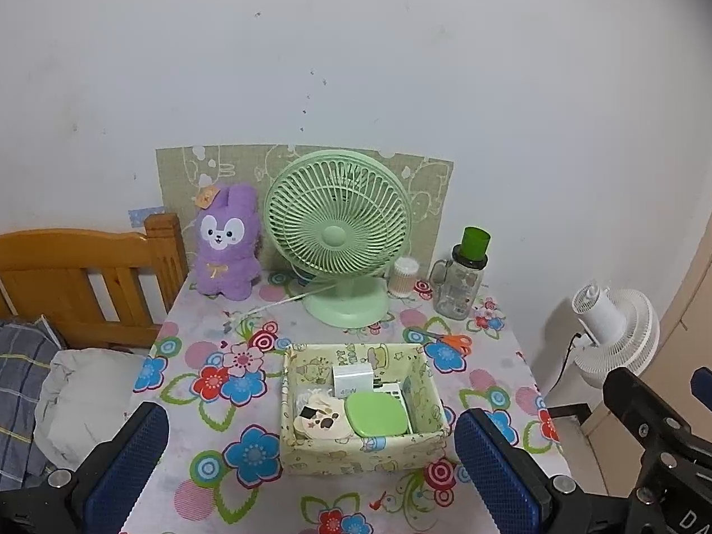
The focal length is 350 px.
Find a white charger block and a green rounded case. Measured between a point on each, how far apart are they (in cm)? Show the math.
White charger block: pixel (353, 378), depth ≈ 47.2 cm
Green rounded case: pixel (375, 414), depth ≈ 44.1 cm
Offset in the image plane ≈ 5.3 cm
Depth offset = 47.2 - 44.1 = 3.1 cm
Straight-line distance = √(offset in the image plane² + depth offset²) = √(5.3² + 3.1²) = 6.1 cm
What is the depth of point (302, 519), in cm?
37.3
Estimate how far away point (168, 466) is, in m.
0.416
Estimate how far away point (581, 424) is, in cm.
119.7
